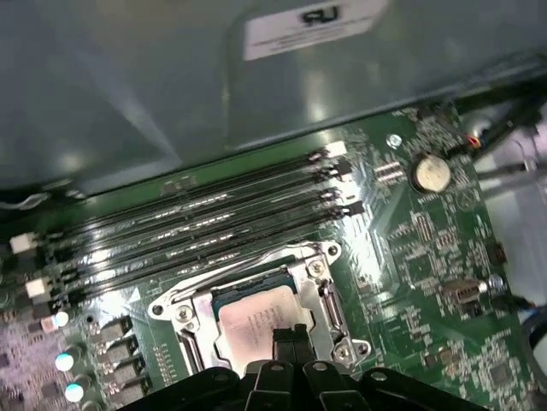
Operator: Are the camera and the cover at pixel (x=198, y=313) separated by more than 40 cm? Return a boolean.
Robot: False
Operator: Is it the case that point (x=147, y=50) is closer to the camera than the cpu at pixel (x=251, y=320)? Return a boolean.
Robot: True
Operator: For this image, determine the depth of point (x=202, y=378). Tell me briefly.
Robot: 9.7 cm.
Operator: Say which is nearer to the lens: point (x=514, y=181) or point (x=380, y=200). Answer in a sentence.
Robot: I'd say point (x=380, y=200).
